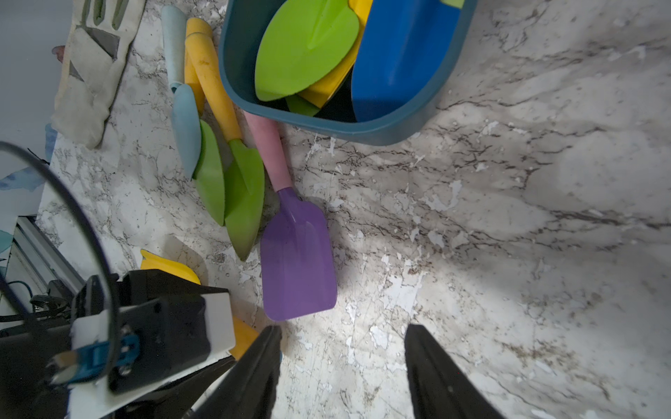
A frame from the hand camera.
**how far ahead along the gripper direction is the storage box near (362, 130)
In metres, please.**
I'd say 0.065 m.

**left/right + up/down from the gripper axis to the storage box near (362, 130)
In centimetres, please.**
Go 1.2 cm to the right and 6.7 cm up.

